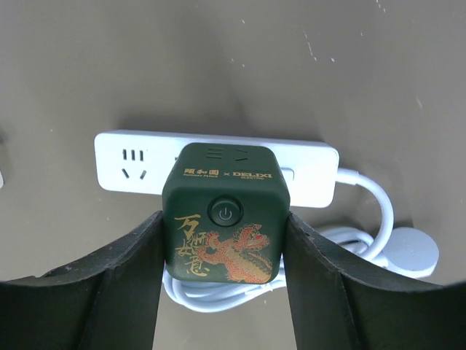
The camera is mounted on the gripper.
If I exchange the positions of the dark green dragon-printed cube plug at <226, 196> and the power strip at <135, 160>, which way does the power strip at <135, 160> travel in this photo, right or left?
Right
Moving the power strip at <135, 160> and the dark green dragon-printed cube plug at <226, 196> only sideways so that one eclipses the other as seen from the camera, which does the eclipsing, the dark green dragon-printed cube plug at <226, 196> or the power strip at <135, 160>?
The dark green dragon-printed cube plug
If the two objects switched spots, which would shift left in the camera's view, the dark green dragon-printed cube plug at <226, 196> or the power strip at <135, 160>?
The dark green dragon-printed cube plug
